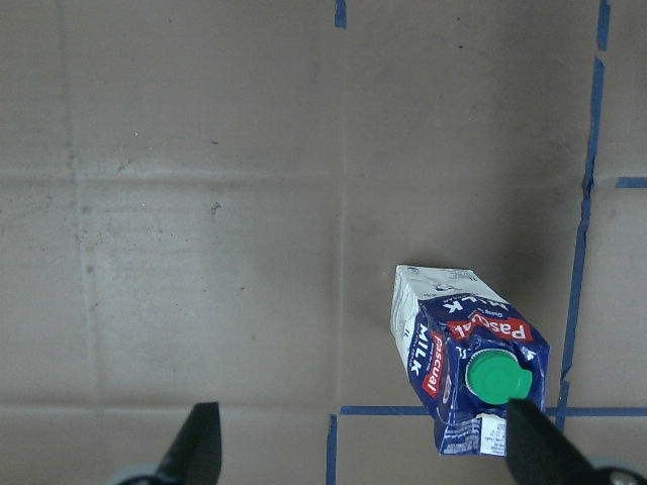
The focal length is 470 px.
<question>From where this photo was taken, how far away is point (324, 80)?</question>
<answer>0.423 m</answer>
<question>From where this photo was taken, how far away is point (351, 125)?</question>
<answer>0.431 m</answer>
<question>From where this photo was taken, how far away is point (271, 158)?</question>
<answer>0.436 m</answer>
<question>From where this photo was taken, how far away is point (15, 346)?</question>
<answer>0.470 m</answer>
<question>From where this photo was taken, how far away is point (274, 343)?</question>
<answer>0.470 m</answer>
